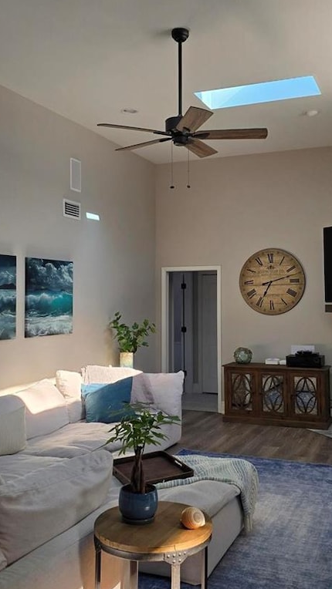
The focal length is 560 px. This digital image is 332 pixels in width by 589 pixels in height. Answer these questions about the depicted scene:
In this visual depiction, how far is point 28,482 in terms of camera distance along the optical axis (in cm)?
210

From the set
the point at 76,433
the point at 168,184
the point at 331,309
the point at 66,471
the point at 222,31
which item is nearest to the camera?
the point at 66,471

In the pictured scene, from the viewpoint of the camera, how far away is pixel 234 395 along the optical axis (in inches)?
272

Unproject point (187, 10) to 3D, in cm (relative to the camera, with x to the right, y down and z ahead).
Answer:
(13, -179, 350)

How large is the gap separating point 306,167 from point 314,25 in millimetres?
3429

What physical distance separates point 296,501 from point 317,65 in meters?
3.34

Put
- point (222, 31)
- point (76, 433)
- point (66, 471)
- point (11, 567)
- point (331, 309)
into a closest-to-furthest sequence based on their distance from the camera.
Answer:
point (11, 567) → point (66, 471) → point (222, 31) → point (76, 433) → point (331, 309)

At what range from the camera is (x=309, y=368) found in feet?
21.2

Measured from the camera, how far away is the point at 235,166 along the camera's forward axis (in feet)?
24.4

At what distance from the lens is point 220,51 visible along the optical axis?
4.13 m

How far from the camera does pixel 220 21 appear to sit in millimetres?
3639

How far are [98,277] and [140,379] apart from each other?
4.52 feet

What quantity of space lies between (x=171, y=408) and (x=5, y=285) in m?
2.02

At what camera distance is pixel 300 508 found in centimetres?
405

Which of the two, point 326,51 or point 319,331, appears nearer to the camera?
point 326,51

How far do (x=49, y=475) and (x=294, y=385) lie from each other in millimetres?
4771

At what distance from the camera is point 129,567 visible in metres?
2.51

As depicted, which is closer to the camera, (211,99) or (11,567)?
(11,567)

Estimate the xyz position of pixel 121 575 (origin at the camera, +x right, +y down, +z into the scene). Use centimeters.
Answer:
(-19, 121, 247)

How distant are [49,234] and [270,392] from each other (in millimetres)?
3199

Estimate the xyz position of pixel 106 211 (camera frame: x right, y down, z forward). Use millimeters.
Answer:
(-686, -969, 6562)

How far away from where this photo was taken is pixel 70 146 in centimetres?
582

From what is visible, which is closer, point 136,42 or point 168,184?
point 136,42
